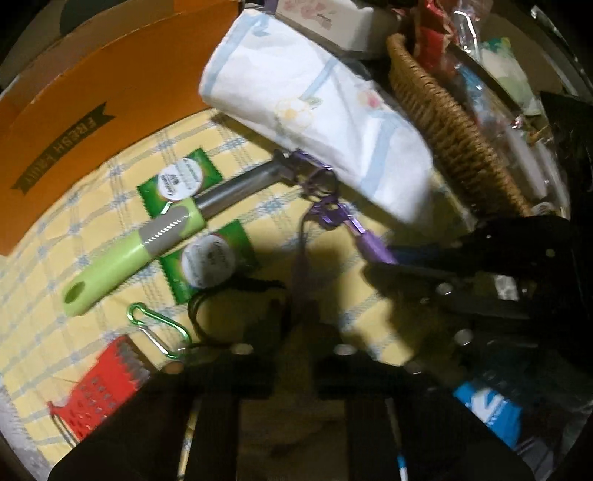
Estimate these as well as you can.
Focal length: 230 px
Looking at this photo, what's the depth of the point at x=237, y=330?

12.4 cm.

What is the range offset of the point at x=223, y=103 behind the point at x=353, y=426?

8.1 cm.

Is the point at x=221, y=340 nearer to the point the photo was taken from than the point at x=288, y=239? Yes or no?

Yes.

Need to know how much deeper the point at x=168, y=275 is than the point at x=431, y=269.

2.2 cm.

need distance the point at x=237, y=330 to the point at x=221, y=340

1.2 cm.

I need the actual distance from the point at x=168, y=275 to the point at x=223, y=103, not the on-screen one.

11.8 cm.

